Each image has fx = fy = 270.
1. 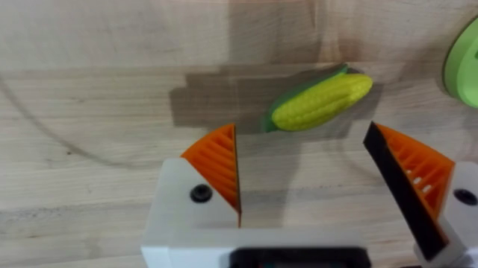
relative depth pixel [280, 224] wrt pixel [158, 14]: 4.5 inches
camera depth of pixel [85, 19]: 6.9 inches
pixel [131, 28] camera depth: 7.1 inches
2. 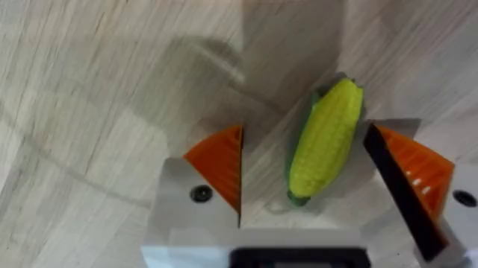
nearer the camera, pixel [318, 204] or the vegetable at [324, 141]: The vegetable at [324, 141]
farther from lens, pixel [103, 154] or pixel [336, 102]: Pixel [103, 154]
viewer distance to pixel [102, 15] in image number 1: 6.9 inches
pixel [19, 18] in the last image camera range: 5.7 inches
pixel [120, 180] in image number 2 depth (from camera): 7.7 inches
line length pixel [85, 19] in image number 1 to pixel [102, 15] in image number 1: 0.4 inches
